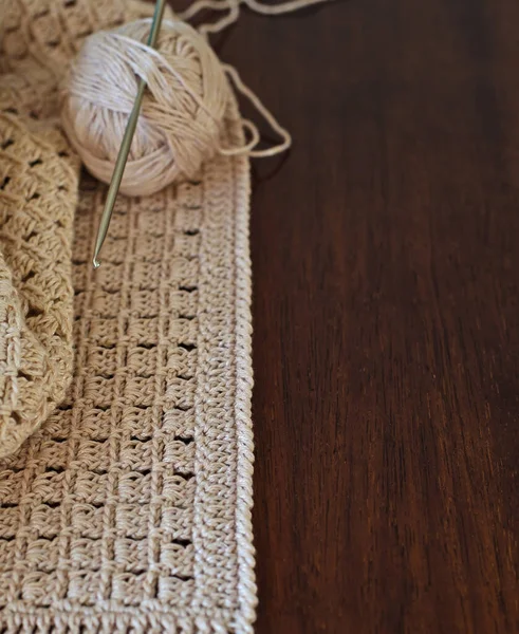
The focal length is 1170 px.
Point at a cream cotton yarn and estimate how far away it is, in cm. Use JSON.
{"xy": [162, 111], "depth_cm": 39.3}
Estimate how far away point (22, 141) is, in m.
0.397
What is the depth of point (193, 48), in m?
0.402
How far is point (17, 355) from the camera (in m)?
0.349
